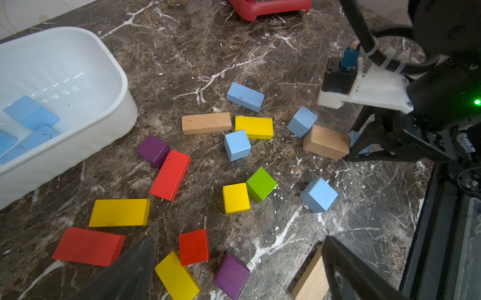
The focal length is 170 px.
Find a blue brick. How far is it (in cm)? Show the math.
Pixel: (241, 95)
Endpoints: (229, 90), (262, 103)
Apparent size = √((262 - 229)² + (103 - 90)²) = 35 px
True size ≈ 6.0 cm
Depth = focal length · true size / apparent size = 170 · 6.0 / 35 = 29.1 cm
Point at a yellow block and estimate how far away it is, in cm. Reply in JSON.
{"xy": [119, 211], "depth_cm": 20.0}
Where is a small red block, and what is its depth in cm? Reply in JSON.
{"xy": [91, 247], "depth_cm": 18.4}
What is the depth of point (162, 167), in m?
0.225
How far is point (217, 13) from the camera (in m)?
0.386
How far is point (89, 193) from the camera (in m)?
0.217
